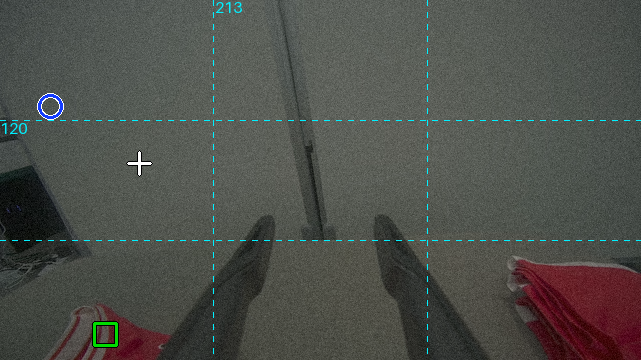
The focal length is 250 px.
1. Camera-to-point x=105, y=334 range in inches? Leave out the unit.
9.9
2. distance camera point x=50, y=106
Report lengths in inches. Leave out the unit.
30.8
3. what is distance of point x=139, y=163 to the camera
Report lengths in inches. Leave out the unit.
32.1
